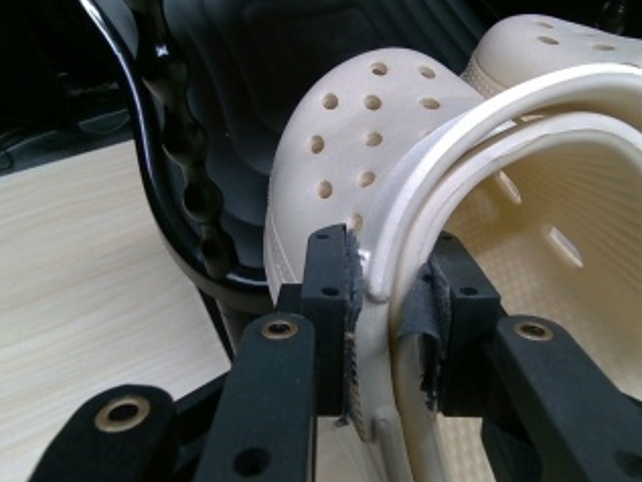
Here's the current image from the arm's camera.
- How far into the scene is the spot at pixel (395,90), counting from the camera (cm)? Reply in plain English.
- Close to 16.4 centimetres.
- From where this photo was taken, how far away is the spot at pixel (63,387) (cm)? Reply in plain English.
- The depth is 29.3 centimetres.
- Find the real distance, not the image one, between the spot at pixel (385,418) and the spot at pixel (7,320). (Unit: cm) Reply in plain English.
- 35.1 centimetres
